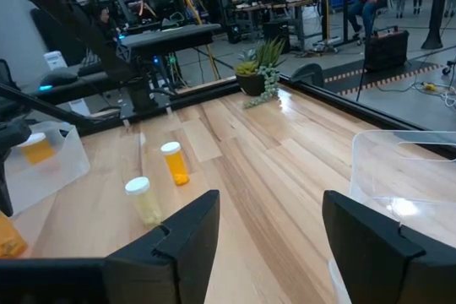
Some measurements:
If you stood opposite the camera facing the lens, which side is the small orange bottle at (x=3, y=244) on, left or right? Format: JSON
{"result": "right"}
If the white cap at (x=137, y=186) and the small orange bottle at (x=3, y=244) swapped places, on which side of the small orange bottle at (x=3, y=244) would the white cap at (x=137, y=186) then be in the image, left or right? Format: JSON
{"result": "left"}
